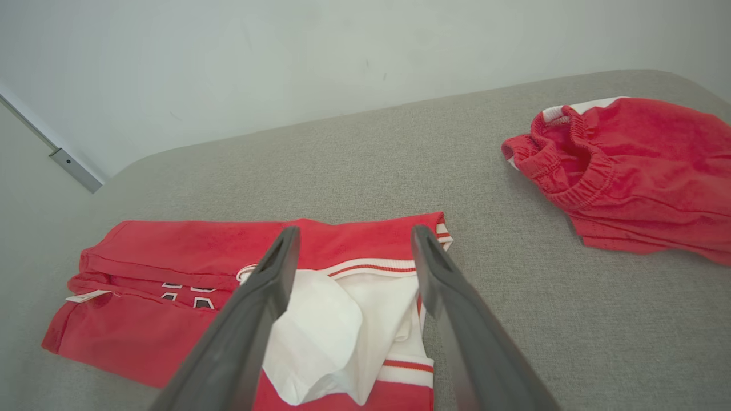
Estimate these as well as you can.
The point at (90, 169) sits nine hundred forty-seven millimetres from the camera.
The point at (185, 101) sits six hundred ninety-five millimetres from the camera.
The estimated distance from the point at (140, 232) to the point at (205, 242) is one hundred eleven millimetres.
